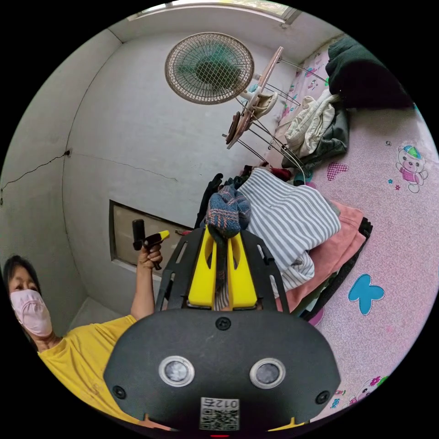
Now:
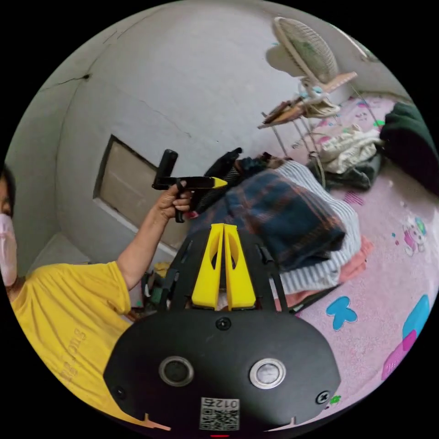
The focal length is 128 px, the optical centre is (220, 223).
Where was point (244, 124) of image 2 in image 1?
[217, 150]
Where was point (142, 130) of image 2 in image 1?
[134, 189]
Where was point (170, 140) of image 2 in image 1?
[161, 189]
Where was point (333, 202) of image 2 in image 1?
[296, 191]
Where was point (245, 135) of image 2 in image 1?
[222, 159]
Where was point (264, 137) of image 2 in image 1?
[238, 153]
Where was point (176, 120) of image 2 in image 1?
[159, 171]
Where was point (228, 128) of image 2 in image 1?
[205, 160]
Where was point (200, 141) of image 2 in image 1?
[187, 181]
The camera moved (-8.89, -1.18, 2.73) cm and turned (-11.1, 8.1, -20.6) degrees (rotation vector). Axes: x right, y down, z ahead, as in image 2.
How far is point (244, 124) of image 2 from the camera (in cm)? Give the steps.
Match in image 1: (217, 150)
Lens distortion: too large to triangulate
Estimated depth ~ 81.5 cm
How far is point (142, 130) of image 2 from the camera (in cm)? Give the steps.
Match in image 1: (134, 189)
Lens distortion: too large to triangulate
Estimated depth ~ 79.3 cm
